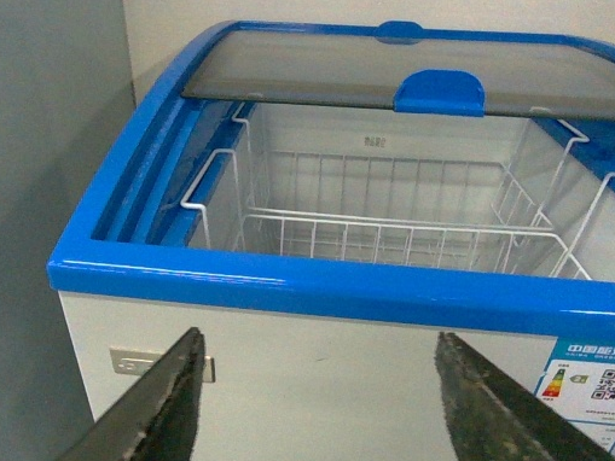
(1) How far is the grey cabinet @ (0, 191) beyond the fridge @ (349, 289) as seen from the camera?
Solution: 18.7 centimetres
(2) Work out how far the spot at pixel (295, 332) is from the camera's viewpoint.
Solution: 29.8 centimetres
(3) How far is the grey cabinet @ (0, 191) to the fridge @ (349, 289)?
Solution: 38.9 centimetres
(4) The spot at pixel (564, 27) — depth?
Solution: 75.8 centimetres
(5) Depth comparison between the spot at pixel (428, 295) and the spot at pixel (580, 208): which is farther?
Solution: the spot at pixel (580, 208)
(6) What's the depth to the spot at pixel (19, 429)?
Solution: 50.7 centimetres
